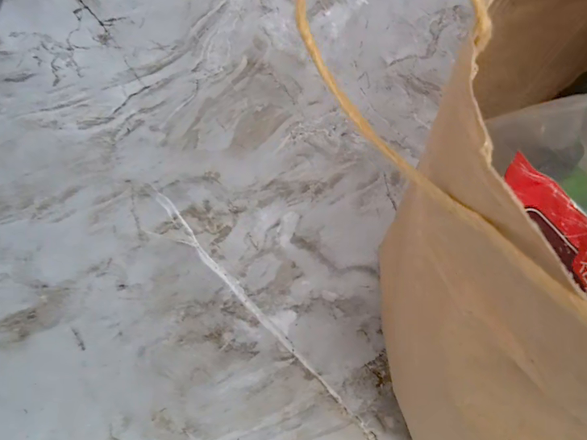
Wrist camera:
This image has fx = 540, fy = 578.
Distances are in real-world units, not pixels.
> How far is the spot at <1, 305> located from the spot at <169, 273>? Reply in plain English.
Straight line: 10.1 cm.
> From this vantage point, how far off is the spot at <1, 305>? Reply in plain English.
It's roughly 39.0 cm from the lens.
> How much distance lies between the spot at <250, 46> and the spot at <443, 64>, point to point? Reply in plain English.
It comes to 17.7 cm.
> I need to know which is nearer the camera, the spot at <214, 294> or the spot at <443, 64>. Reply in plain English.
Should be the spot at <214, 294>.
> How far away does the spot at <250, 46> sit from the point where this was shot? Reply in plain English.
Roughly 50.9 cm from the viewpoint.
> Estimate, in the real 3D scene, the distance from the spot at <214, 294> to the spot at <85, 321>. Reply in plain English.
I get 8.1 cm.
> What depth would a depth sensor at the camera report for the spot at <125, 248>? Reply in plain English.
41.1 cm from the camera.
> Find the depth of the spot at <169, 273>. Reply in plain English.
About 40.3 cm.
